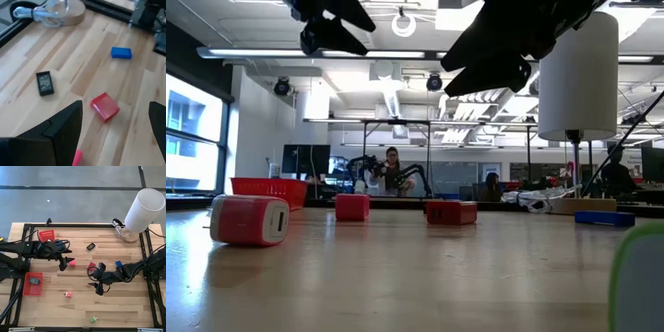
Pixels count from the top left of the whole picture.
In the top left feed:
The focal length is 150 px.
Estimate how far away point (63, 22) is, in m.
0.51
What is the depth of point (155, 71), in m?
0.47
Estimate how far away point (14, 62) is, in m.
0.40
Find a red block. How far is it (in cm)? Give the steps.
Position in the image: (104, 107)
Edges: (96, 97), (113, 116)
Size in pixels = sqrt((113 - 96)^2 + (116 - 97)^2) = 25 px
Real size ≈ 5.8 cm
Distance from the camera = focal length * real size / size in pixels = 150 * 5.8 / 25 = 34.8 cm
